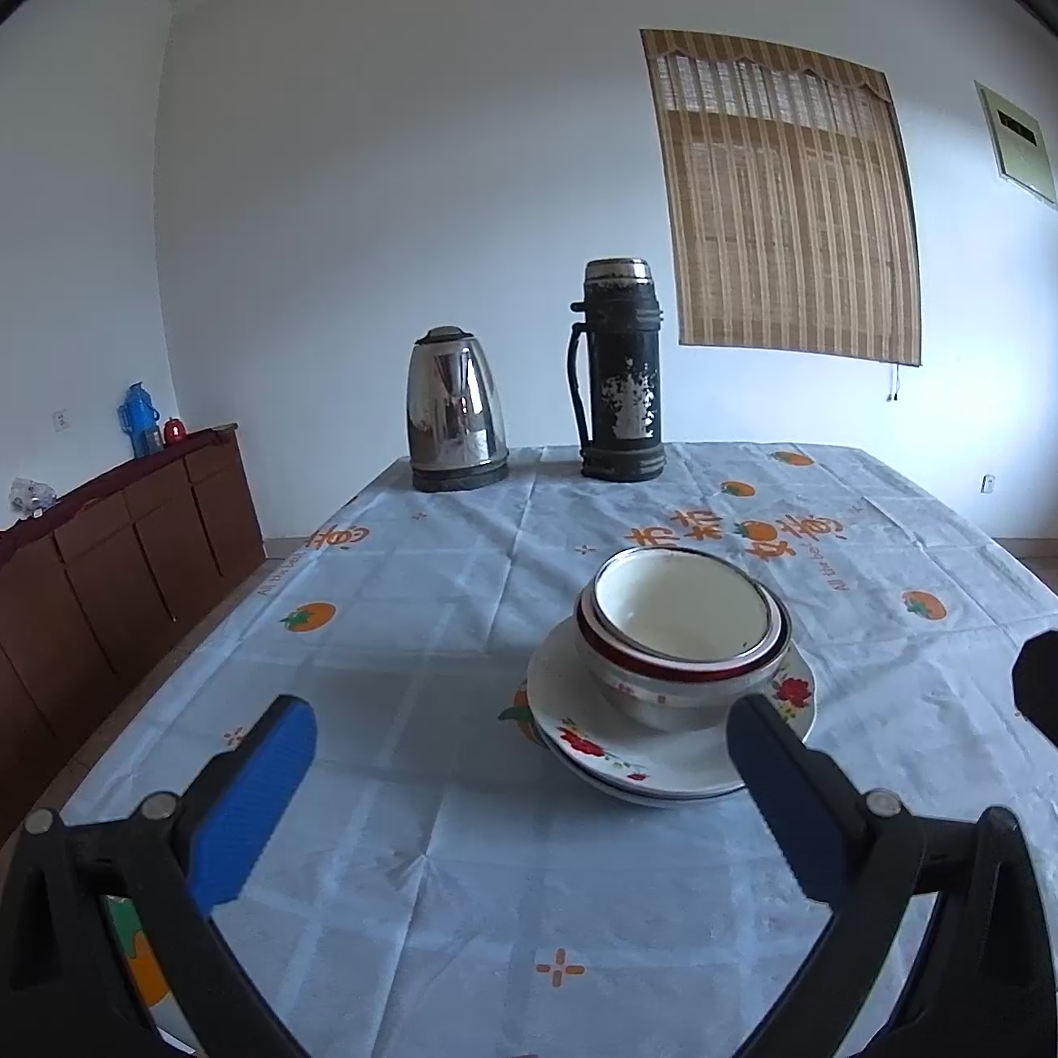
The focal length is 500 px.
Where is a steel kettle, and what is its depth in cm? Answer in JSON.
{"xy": [456, 411], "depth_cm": 72.0}
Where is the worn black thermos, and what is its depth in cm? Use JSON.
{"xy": [618, 375], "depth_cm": 66.0}
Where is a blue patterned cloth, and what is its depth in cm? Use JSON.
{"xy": [451, 587], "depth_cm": 48.7}
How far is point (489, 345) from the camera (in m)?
1.891
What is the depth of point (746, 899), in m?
0.182
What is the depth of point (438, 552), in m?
0.564
